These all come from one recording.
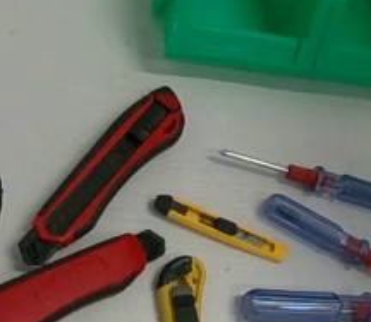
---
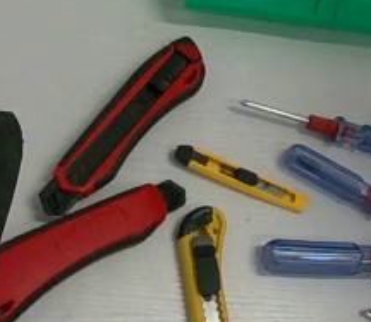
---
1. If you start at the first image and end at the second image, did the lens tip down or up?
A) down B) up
A) down
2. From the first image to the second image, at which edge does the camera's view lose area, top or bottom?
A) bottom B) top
B) top
